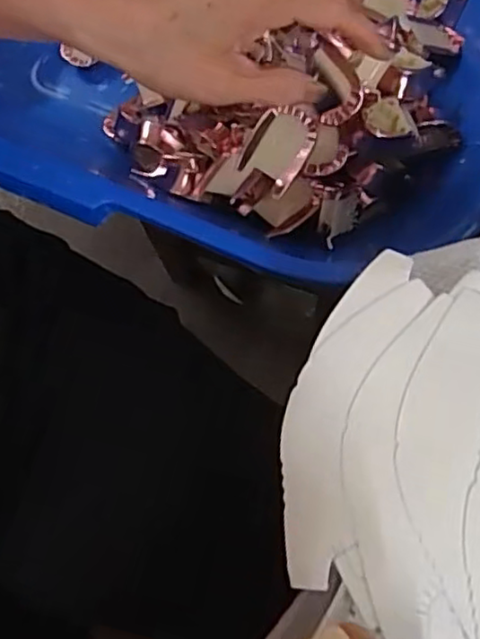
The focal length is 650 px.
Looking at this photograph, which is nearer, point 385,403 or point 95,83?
point 385,403

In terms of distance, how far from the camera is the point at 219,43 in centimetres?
26.4

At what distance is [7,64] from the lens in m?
0.571

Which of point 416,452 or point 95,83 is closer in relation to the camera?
point 416,452

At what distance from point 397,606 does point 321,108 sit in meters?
0.245

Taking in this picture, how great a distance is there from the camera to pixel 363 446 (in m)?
0.267

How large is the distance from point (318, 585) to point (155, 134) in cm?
33.0

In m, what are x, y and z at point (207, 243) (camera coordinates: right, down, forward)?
(-0.018, -0.047, 0.376)

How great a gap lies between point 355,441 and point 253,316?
0.735 metres

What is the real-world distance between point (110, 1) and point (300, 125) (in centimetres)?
16.2

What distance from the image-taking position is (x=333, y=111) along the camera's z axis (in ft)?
1.246

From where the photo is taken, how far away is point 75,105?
56.9 centimetres

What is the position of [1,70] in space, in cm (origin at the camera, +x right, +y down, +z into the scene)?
(-21.7, -22.8, 56.6)

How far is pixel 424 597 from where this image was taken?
0.252 meters

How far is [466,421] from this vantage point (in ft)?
0.844

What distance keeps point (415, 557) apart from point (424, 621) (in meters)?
0.019

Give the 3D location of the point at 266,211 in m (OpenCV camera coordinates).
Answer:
(0.018, -0.074, 0.430)

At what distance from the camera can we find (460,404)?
259 mm

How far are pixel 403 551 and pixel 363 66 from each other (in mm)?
274

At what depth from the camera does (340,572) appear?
0.260 metres
